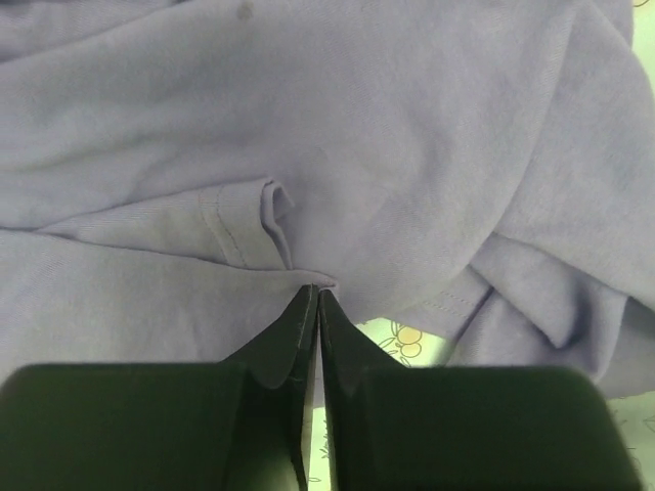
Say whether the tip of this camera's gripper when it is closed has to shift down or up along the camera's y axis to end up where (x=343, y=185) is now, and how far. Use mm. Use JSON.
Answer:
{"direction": "up", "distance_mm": 39}

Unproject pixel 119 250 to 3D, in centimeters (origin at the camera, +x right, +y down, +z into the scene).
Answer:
(-6.9, 0.0, 13.8)

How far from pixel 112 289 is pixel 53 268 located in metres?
0.02

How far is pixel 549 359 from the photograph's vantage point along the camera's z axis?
15.3 centimetres

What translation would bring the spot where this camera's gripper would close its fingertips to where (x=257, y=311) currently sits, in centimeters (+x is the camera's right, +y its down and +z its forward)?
(-2.2, 0.5, 0.1)

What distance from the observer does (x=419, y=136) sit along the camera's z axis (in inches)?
4.91

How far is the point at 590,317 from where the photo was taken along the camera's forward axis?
13.9 cm

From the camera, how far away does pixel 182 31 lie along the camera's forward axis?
110 millimetres

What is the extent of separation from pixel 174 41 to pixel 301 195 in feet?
0.19

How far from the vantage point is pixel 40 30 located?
0.12 m

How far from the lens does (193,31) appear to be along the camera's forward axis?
11.0 centimetres

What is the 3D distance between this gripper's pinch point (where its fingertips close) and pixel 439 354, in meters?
0.06

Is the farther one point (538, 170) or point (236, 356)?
point (538, 170)

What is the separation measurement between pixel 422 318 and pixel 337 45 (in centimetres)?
10.6

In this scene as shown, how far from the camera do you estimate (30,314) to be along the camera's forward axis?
0.14 metres

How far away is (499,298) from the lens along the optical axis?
15.3 centimetres

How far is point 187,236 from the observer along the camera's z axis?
137 millimetres

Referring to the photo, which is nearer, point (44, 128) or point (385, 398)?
point (385, 398)

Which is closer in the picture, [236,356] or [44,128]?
[236,356]

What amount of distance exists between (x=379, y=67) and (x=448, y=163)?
0.04 meters

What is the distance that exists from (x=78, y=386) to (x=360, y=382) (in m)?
0.02

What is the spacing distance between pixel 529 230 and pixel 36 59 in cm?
15.9

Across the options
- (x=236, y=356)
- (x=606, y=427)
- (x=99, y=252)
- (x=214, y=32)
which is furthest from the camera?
(x=99, y=252)

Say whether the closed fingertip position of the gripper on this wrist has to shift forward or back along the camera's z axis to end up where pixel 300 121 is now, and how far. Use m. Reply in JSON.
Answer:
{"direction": "back", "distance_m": 0.023}

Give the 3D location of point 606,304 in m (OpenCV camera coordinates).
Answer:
(0.097, 0.019, 0.134)

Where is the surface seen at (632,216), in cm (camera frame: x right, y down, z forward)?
(9.9, -1.0, 12.5)

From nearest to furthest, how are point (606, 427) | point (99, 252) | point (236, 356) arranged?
point (606, 427), point (236, 356), point (99, 252)
